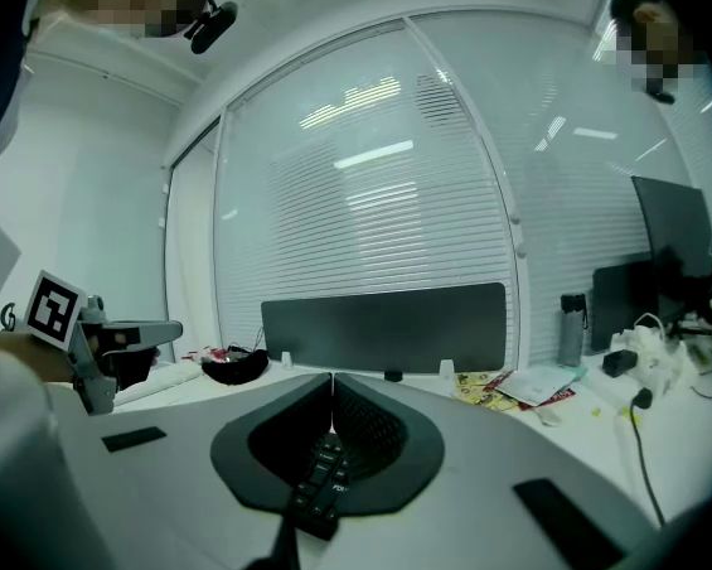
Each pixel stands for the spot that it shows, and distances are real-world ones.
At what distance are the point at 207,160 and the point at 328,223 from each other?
1179 millimetres

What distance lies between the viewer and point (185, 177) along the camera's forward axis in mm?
1054

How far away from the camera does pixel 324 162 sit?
622 millimetres

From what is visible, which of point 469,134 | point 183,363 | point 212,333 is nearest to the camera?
point 469,134

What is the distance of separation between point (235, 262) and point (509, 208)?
3.441 feet

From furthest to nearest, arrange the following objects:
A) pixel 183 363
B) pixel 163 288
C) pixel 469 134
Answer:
pixel 163 288
pixel 183 363
pixel 469 134

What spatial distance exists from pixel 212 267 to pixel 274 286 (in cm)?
44.1

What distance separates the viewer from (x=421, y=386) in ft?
1.499

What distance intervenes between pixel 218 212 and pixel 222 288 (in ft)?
1.347

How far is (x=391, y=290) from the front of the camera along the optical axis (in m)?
0.559

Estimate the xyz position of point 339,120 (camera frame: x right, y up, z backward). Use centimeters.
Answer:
(-5.1, 64.3, -59.9)

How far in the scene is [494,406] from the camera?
31.3cm

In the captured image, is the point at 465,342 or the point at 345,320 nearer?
the point at 465,342

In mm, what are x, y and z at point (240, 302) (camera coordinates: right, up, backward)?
(-521, -80, -767)

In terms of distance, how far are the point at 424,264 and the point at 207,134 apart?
1.741 meters

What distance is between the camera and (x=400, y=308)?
51.0 centimetres

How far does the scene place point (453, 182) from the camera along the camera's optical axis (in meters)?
0.488

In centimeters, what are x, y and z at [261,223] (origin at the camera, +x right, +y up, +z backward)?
(-39.5, 25.8, -71.9)

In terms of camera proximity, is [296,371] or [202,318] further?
[202,318]

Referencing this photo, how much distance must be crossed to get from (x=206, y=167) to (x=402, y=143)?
1.299 metres

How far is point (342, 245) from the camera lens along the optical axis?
60.6cm

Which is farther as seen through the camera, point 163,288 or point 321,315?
point 163,288

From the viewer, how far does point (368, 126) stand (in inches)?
22.21
